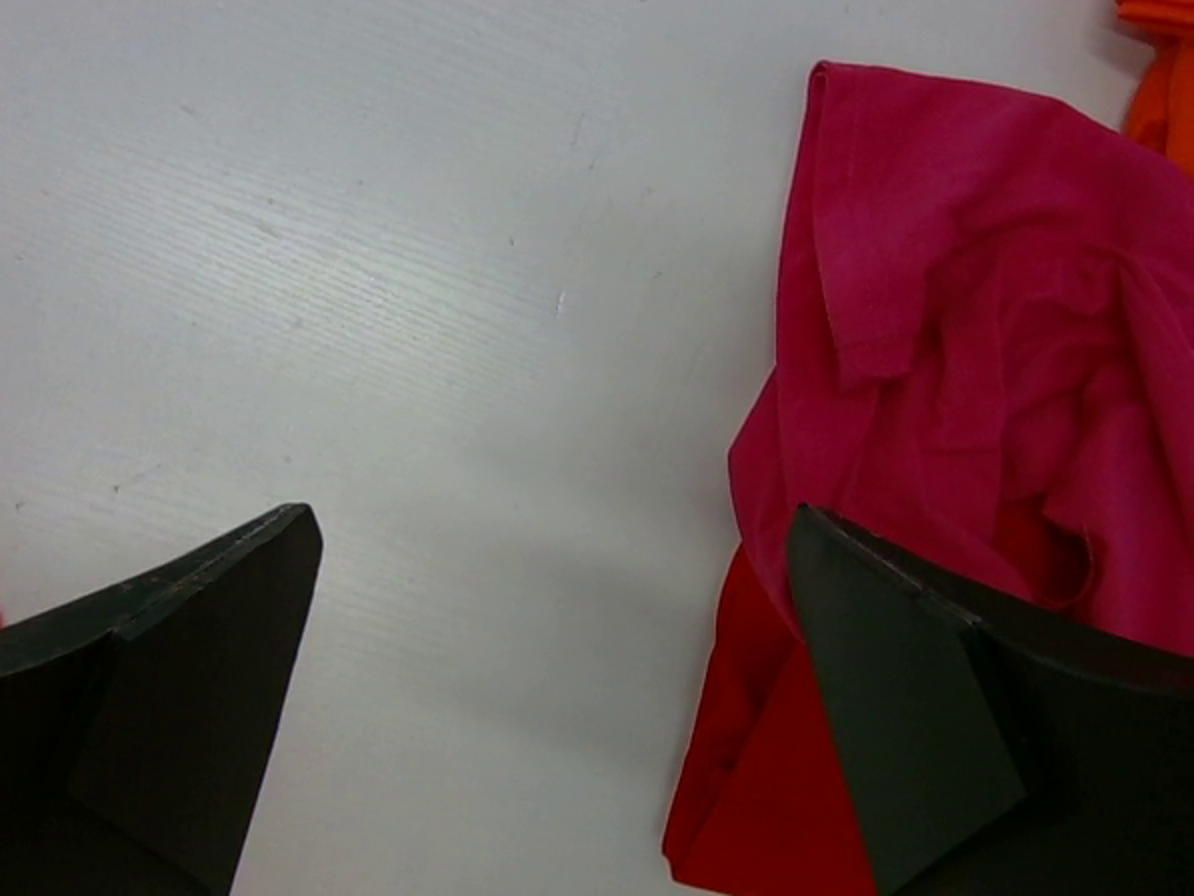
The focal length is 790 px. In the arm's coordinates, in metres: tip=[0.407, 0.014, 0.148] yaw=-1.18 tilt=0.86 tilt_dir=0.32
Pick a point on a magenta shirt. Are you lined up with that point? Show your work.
Magenta shirt: at (955, 337)
Going straight down, the gripper lands at: (524, 469)
Offset right in the picture: about 0.149 m
Offset up in the picture: about 0.047 m
Picture right, in the arm's axes = (cos(yaw), sin(yaw)) = (cos(-1.18), sin(-1.18)) = (0.381, -0.925)
Picture up, in the arm's axes = (-sin(yaw), cos(yaw)) = (0.925, 0.381)
Move = offset right * picture right + offset up * picture up = 0.149 * (0.381, -0.925) + 0.047 * (0.925, 0.381) = (0.100, -0.120) m
New position = tip + move = (0.407, 0.014) + (0.100, -0.120) = (0.507, -0.106) m
Distance to move = sqrt(0.100^2 + (-0.120)^2) = 0.156 m
Lined up (within 0.02 m)? 0.156 >= 0.02, so no
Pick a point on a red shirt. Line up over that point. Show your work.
Red shirt: at (775, 797)
Going straight down, the gripper lands at: (524, 469)
Offset right in the picture: about 0.087 m
Offset up in the picture: about -0.116 m
Picture right, in the arm's axes = (cos(yaw), sin(yaw)) = (cos(-1.18), sin(-1.18)) = (0.381, -0.925)
Picture up, in the arm's axes = (-sin(yaw), cos(yaw)) = (0.925, 0.381)
Move = offset right * picture right + offset up * picture up = 0.087 * (0.381, -0.925) + (-0.116) * (0.925, 0.381) = (-0.074, -0.125) m
New position = tip + move = (0.407, 0.014) + (-0.074, -0.125) = (0.333, -0.111) m
Distance to move = sqrt((-0.074)^2 + (-0.125)^2) = 0.145 m
Lined up to begin with (within 0.02 m)? 0.145 >= 0.02, so no
